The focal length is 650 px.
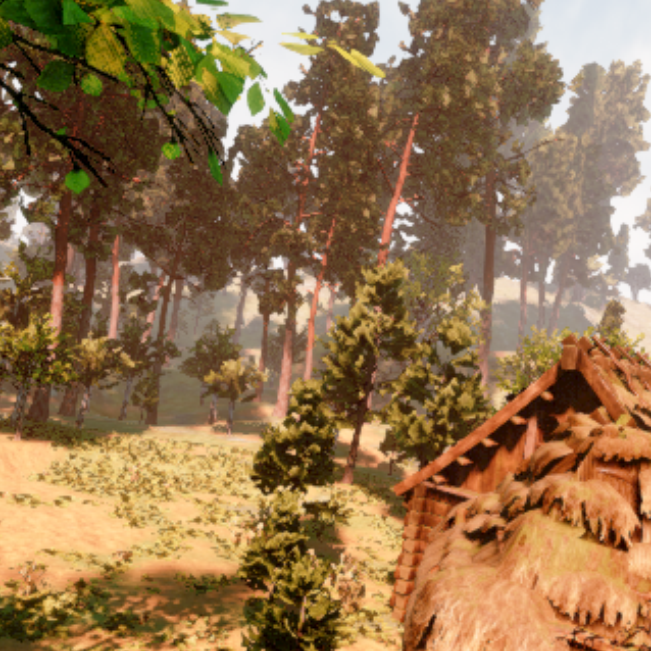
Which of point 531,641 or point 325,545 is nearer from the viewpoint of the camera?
point 531,641

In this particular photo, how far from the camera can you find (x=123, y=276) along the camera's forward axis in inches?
2946

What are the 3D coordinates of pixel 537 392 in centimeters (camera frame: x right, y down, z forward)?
(526, 166, 1578)

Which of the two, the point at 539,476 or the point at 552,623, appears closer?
the point at 552,623

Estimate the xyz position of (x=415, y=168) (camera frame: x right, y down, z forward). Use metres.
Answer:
(8.61, -14.82, 60.93)

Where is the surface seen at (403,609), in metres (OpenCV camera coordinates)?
(2.13, 7.60, 17.47)

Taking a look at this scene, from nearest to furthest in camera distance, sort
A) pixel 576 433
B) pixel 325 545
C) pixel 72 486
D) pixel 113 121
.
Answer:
pixel 576 433 → pixel 325 545 → pixel 72 486 → pixel 113 121

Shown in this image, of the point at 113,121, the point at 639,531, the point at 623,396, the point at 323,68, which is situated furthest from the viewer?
the point at 323,68

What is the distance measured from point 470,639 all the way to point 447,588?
0.73m

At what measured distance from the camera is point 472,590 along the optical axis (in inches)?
284

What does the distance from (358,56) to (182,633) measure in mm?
16034

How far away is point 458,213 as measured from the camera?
57.5 metres

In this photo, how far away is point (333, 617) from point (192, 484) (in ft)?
66.7

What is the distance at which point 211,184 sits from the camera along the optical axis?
51.6 metres

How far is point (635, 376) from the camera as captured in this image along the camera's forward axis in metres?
17.2

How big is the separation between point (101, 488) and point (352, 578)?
1249 cm

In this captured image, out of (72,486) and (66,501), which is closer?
(66,501)

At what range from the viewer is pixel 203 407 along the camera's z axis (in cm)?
5981

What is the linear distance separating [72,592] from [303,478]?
7058mm

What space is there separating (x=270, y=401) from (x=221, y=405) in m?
4.51

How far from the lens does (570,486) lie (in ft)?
25.8

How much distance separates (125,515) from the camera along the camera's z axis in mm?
24145

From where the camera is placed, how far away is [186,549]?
21769 mm
